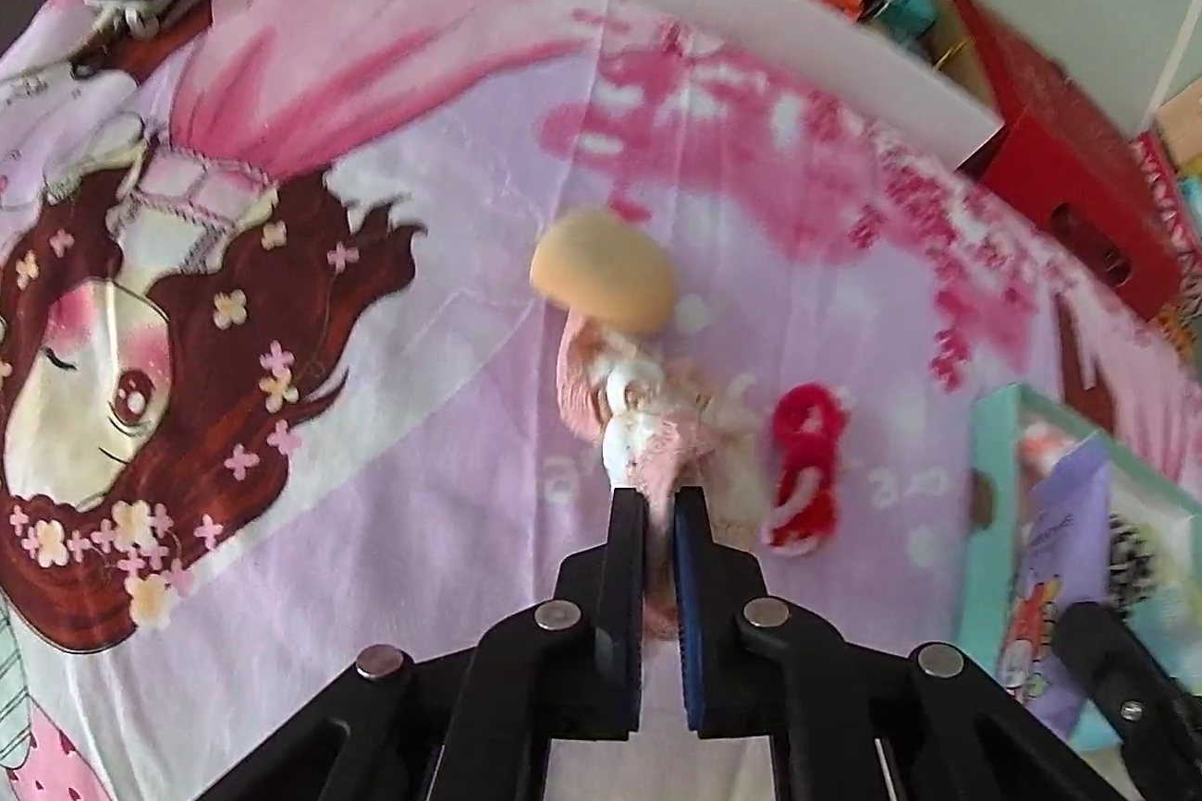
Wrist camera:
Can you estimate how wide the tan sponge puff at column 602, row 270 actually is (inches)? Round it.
2 inches.

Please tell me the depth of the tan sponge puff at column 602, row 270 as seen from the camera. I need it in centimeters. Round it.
17 centimeters.

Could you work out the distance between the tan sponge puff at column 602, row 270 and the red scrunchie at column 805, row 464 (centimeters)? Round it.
9 centimeters.

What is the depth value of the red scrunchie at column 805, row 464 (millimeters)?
179 millimeters.

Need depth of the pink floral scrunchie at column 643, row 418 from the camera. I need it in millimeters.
131 millimeters.

